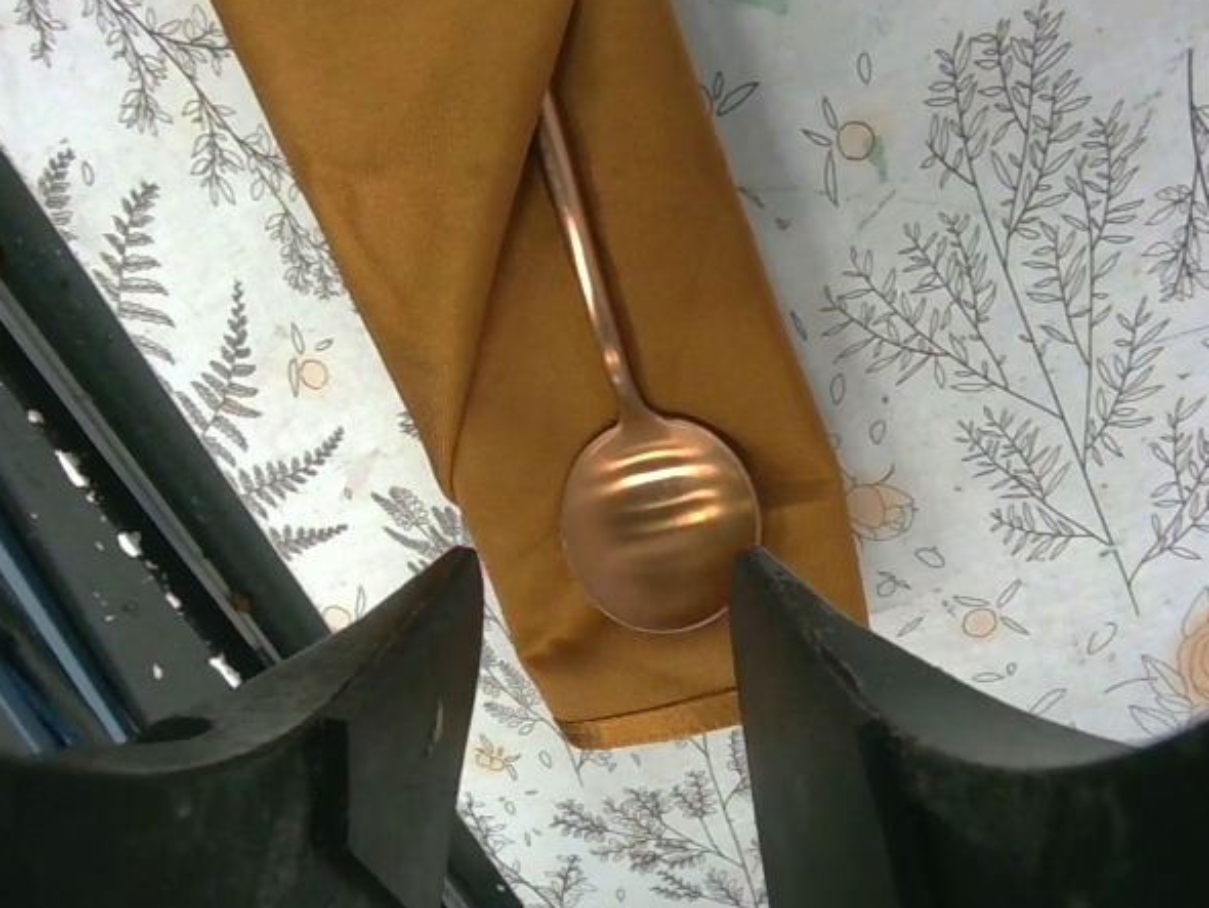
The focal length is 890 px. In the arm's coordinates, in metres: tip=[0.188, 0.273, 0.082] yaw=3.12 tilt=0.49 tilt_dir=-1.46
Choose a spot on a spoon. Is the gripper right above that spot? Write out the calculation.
Spoon: pixel (656, 509)
Going straight down, the gripper lands at: (626, 431)
Error right in the picture: about 0.007 m
Error up in the picture: about -0.016 m
Picture right, in the arm's axes = (cos(yaw), sin(yaw)) = (cos(3.12), sin(3.12)) = (-1.000, 0.022)
Picture up, in the arm's axes = (-sin(yaw), cos(yaw)) = (-0.022, -1.000)
Move = error right * picture right + error up * picture up = 0.007 * (-1.000, 0.022) + (-0.016) * (-0.022, -1.000) = (-0.007, 0.016) m
Target = tip + move = (0.188, 0.273) + (-0.007, 0.016) = (0.181, 0.289) m
Distance to move = sqrt((-0.007)^2 + 0.016^2) = 0.017 m
Lined up (within 0.02 m)? 0.017 < 0.02, so yes
